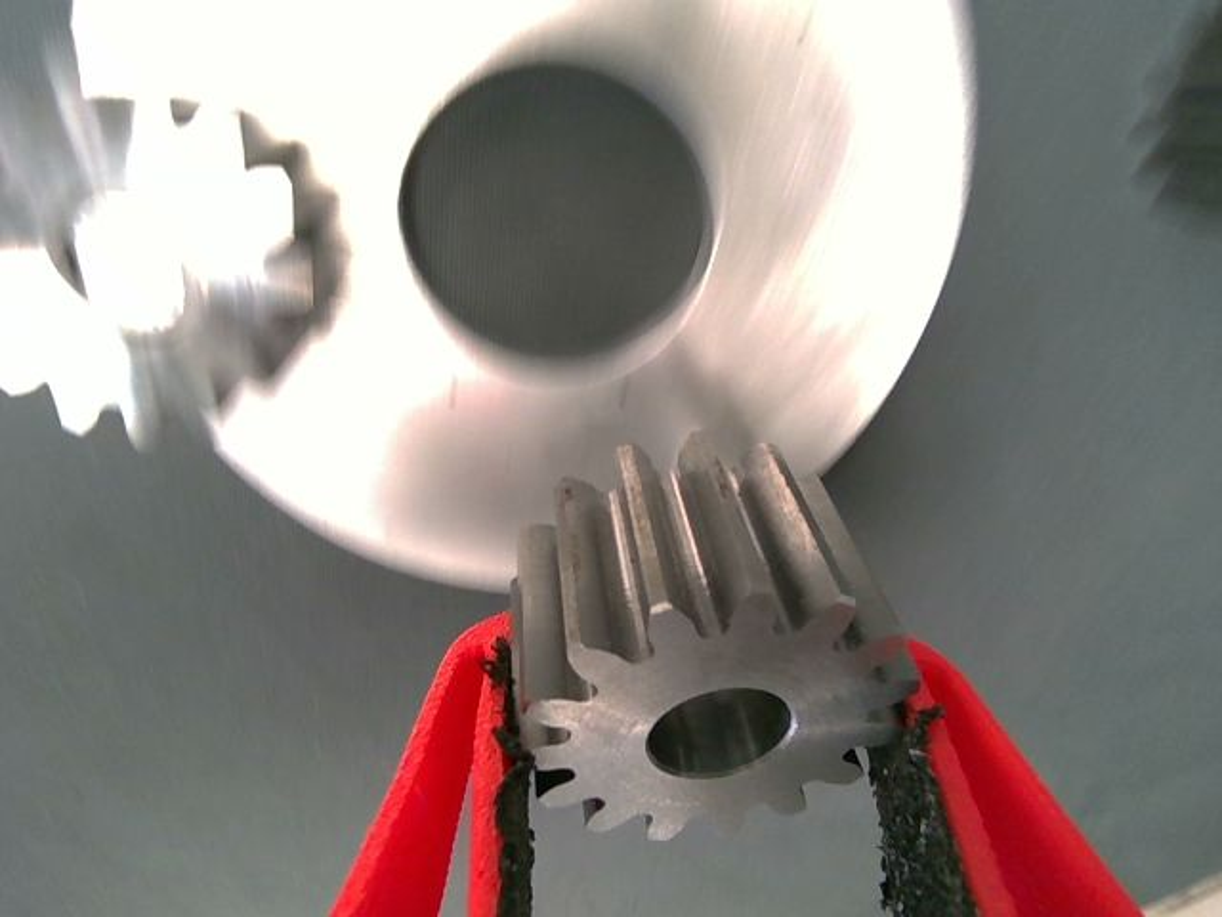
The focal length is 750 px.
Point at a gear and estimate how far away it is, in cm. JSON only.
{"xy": [711, 654], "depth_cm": 7.0}
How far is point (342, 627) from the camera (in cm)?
14.8
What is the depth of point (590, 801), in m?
0.083
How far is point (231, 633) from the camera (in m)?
0.145
